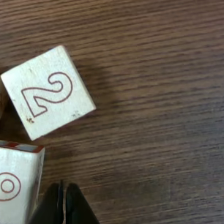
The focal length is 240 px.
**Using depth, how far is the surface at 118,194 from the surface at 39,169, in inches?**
About 2 in, straight-line.

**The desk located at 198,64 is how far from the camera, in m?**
That's 0.14 m.

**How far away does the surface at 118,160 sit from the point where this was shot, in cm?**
13 cm or so.

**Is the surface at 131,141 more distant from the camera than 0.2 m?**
no

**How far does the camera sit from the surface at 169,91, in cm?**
The depth is 13 cm.

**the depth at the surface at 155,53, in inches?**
It's about 5 in away.

